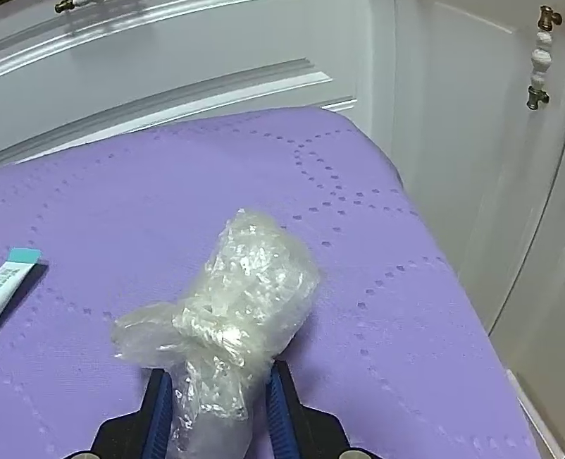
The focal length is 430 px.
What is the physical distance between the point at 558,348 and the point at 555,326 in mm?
33

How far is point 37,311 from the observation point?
0.552 ft

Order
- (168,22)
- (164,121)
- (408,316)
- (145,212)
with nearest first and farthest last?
(408,316)
(145,212)
(168,22)
(164,121)

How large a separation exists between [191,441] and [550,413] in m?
0.648

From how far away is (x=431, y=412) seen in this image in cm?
12.8

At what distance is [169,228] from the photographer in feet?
0.668

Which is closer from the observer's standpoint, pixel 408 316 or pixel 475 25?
pixel 408 316

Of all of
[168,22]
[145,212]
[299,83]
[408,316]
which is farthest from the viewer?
[299,83]

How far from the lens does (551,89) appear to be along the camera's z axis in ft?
1.298

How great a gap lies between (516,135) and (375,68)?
1.081 ft

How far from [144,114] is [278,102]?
225 mm

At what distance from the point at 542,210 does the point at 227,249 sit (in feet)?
1.624

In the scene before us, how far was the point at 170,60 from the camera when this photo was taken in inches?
23.42

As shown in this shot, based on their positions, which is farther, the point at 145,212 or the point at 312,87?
the point at 312,87

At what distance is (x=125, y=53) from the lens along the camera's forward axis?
55.9cm

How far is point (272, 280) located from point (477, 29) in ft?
1.677

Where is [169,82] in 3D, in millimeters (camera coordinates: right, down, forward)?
(-164, -226, 615)

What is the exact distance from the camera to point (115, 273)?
0.183 meters

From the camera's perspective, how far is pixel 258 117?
0.285 m

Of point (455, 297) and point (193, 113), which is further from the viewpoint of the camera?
point (193, 113)

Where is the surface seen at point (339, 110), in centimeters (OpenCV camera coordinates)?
(11.0, -22.1, 78.0)

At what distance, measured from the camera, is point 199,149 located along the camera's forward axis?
0.840ft

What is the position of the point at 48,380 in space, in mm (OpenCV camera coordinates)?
(-89, 57, 142)
